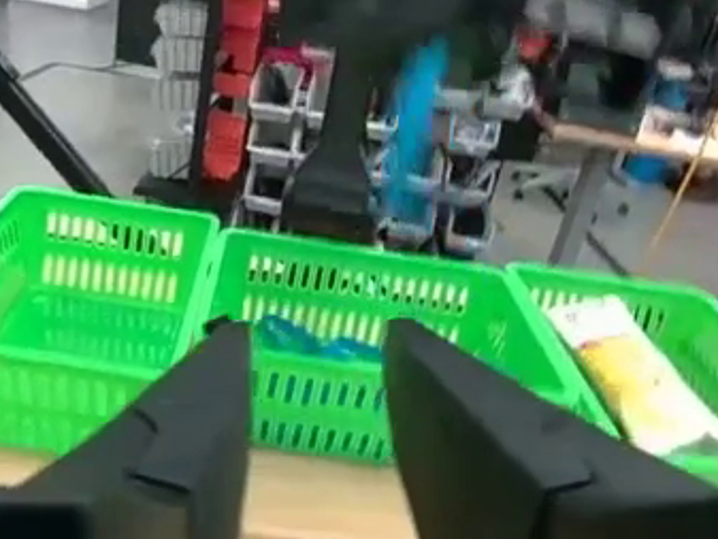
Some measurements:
Input: 8 metres: is point x=716, y=220 farther than that from the camera? Return a boolean.
Output: false
Input: Need the farther of point x=7, y=393 and point x=203, y=169 from the camera.
Output: point x=203, y=169
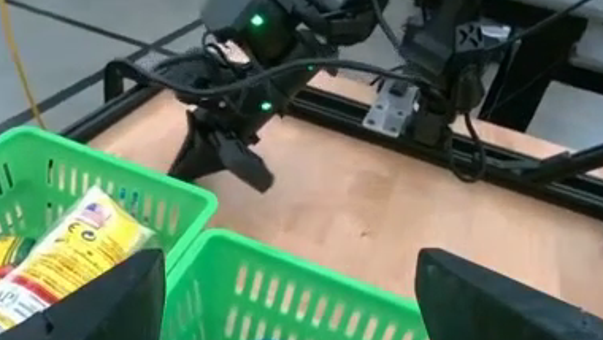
Input: 0.9 metres: is point x=219, y=108 farther than that from the camera? Return a boolean.
Output: false
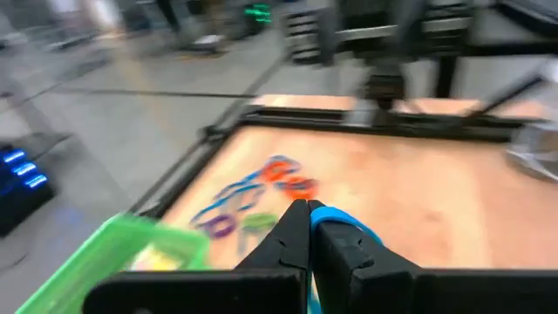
Input: 1 metre: is point x=290, y=171 farther than that from the camera? Return a boolean.
Output: false
